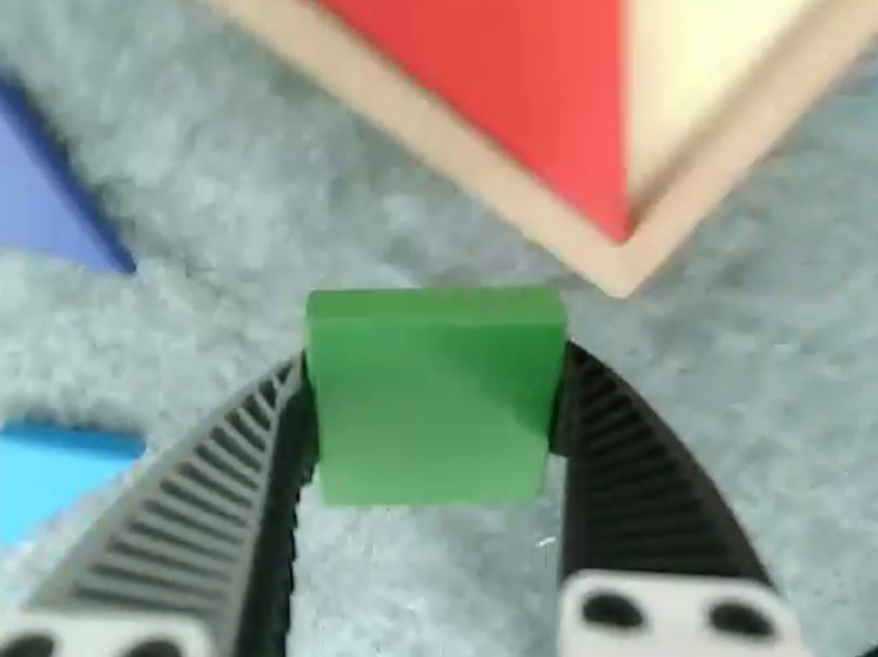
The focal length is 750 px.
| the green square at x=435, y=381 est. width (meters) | 0.038 |
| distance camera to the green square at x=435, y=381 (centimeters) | 11.9 |
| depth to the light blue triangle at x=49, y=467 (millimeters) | 182 |
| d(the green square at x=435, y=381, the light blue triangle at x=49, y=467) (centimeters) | 11.5 |
